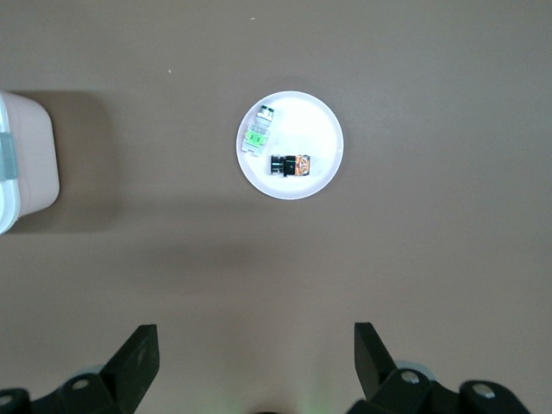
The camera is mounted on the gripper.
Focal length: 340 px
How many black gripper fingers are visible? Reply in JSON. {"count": 2}
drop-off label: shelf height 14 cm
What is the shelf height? 14 cm
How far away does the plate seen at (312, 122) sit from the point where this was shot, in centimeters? about 57.9 centimetres
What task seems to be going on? The gripper seems to be moving small items onto or off a white plate.
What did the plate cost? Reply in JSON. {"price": null, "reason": "cannot tell from the photo"}
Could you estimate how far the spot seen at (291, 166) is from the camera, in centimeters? about 58.4 centimetres
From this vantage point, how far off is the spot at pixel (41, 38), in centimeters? about 57.1 centimetres
